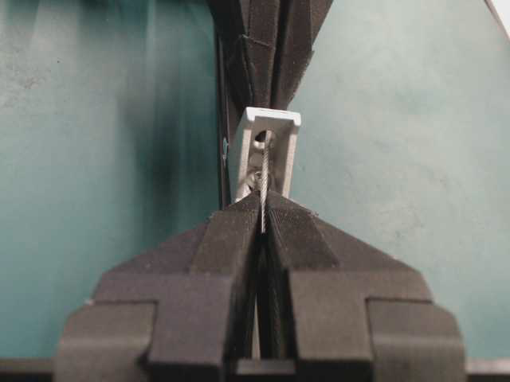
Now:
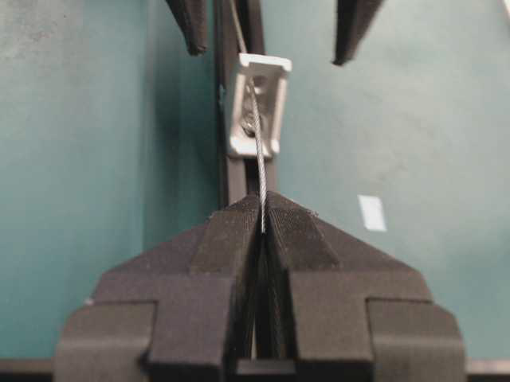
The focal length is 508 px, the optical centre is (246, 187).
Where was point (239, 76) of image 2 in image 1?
[245, 131]
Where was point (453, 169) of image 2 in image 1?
[471, 223]
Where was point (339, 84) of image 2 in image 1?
[348, 133]
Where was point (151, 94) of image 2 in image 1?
[148, 145]
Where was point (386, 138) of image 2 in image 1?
[399, 191]
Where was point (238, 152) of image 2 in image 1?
hidden
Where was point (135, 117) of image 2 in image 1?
[132, 170]
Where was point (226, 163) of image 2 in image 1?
hidden
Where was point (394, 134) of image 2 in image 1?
[408, 187]
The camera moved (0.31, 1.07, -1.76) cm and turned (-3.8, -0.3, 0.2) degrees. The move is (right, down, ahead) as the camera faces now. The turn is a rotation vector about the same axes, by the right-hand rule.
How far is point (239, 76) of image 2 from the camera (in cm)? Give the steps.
Match in image 1: (245, 131)
Lens distortion: small
Corrected for the turn = (245, 131) rotated by (3.8, 0.3, -0.2) degrees = (247, 97)
Shift in y = 97 - 76 = 21 px
Pixels from centre = 97 - 187 = -90 px
Depth = (focal length × move down - pixels from centre × move ahead) / shift = (508 × 1.07 - (-90) × (-1.76)) / 21 = (543.56 - 158.4) / 21 = 385.16 / 21 = 18.3 cm
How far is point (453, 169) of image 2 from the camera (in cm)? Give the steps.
Match in image 1: (471, 223)
Lens distortion: small
Corrected for the turn = (471, 223) rotated by (3.8, 0.3, -0.2) degrees = (474, 189)
Shift in x = 474 - 453 = 21 px
Pixels from centre = 474 - 246 = 228 px
Depth = (focal length × move right - pixels from centre × move ahead) / shift = (508 × 0.31 - 228 × (-1.76)) / 21 = (157.48 - (-401.28)) / 21 = 558.76 / 21 = 26.6 cm
